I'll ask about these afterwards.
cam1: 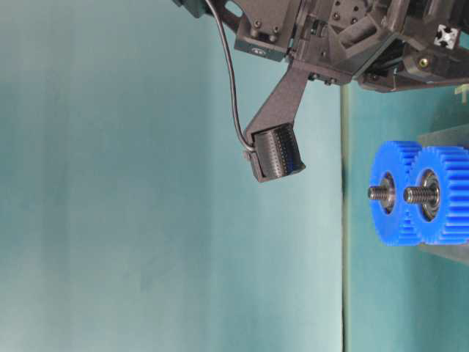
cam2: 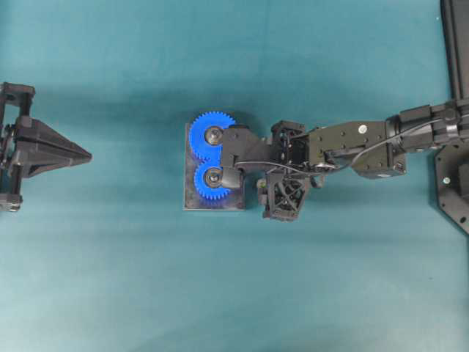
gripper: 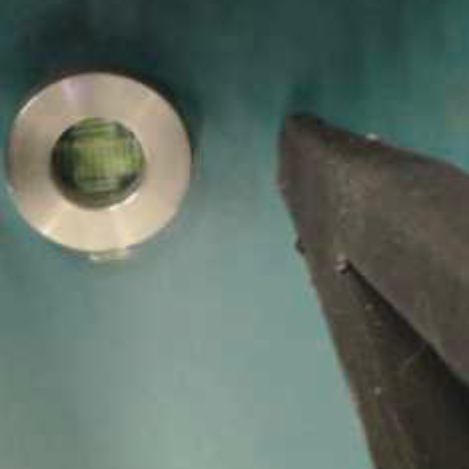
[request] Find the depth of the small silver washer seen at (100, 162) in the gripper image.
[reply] The camera is 168 mm from the small silver washer seen at (100, 162) in the gripper image.
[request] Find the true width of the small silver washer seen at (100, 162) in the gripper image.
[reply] About 23 mm, judging by the image.
